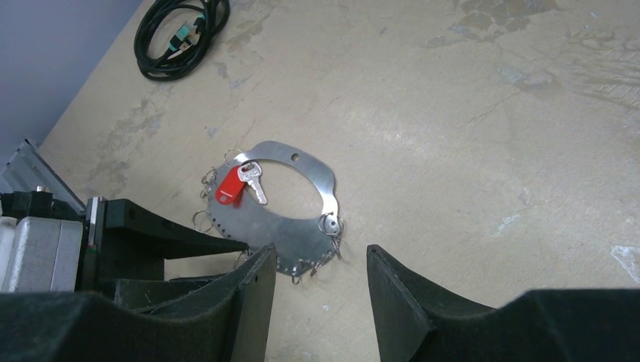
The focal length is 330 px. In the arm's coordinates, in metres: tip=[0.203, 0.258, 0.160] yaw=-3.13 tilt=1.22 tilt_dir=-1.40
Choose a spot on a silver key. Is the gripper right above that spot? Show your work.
Silver key: pixel (250, 171)
Where the gripper would land: (390, 299)
Gap right in the image ~ -0.139 m
Gap up in the image ~ 0.140 m
Image right, in the arm's axes = (cos(yaw), sin(yaw)) = (cos(-3.13), sin(-3.13)) = (-1.000, -0.012)
Image up, in the arm's axes = (-sin(yaw), cos(yaw)) = (0.012, -1.000)
Move = gap right * image right + gap up * image up = -0.139 * (-1.000, -0.012) + 0.140 * (0.012, -1.000) = (0.141, -0.138) m
Target = tip + move = (0.203, 0.258) + (0.141, -0.138) = (0.344, 0.120) m
Distance to move = sqrt(0.141**2 + (-0.138)**2) = 0.197 m
Lined up (within 0.02 m)? 0.197 >= 0.02, so no
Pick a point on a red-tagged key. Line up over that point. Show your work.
Red-tagged key: pixel (229, 188)
Where the gripper would land: (390, 299)
Gap right in the image ~ -0.156 m
Gap up in the image ~ 0.117 m
Image right, in the arm's axes = (cos(yaw), sin(yaw)) = (cos(-3.13), sin(-3.13)) = (-1.000, -0.012)
Image up, in the arm's axes = (-sin(yaw), cos(yaw)) = (0.012, -1.000)
Move = gap right * image right + gap up * image up = -0.156 * (-1.000, -0.012) + 0.117 * (0.012, -1.000) = (0.157, -0.115) m
Target = tip + move = (0.203, 0.258) + (0.157, -0.115) = (0.360, 0.143) m
Distance to move = sqrt(0.157**2 + (-0.115)**2) = 0.195 m
Lined up to begin with (within 0.02 m)? 0.195 >= 0.02, so no
